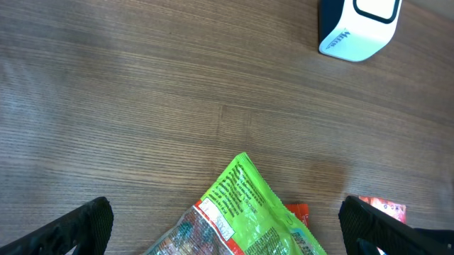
how far from the red packet near [299, 208] are the gripper tips right now
1. 110 mm
2. 204 mm
2.
How much should the hand move in the plane at right angles to the fingers to point right at the green packet near [238, 222]?
1. right: 11 mm, up: 111 mm
2. right: 11 mm, down: 111 mm
2.
Along the direction of approach, how far does the green packet near [238, 222] lie ahead of the tips?
1. 92 mm
2. 151 mm
1.
